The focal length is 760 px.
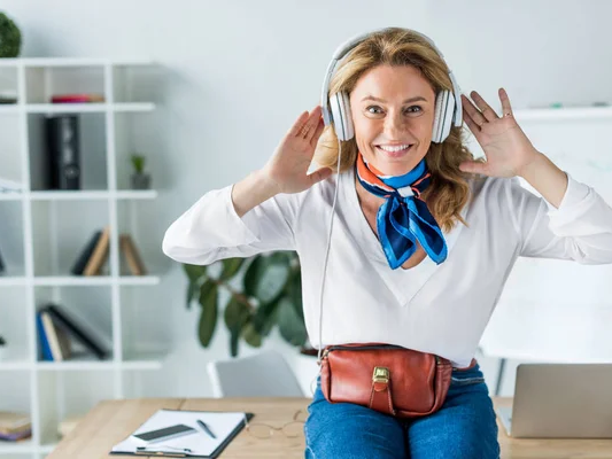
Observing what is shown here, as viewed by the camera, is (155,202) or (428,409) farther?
(155,202)

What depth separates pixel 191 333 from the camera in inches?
140

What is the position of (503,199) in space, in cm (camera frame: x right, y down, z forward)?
(42, -7, 163)

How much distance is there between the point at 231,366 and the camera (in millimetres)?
2354

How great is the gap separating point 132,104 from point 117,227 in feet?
1.75

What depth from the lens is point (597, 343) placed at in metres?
2.87

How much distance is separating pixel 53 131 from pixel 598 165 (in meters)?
2.23

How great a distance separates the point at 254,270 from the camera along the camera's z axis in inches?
128

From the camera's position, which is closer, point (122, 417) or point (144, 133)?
point (122, 417)

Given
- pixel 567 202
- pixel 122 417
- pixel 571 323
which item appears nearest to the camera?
pixel 567 202

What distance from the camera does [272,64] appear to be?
11.2 ft

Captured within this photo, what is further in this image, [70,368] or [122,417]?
[70,368]

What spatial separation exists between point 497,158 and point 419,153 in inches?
6.3

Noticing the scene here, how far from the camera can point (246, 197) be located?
1.56 metres

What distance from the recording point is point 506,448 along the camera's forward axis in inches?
67.5

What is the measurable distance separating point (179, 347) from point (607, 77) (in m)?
2.25

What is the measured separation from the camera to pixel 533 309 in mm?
2953

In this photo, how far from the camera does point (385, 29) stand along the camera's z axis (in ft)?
5.18

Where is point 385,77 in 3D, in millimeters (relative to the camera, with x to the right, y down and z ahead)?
(157, -301, 1505)

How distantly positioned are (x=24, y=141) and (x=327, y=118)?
1.99 meters

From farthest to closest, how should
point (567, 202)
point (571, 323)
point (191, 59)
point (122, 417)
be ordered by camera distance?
point (191, 59)
point (571, 323)
point (122, 417)
point (567, 202)

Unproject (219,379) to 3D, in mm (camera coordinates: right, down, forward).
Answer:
(-256, 445, 2269)

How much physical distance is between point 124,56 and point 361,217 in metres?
2.15
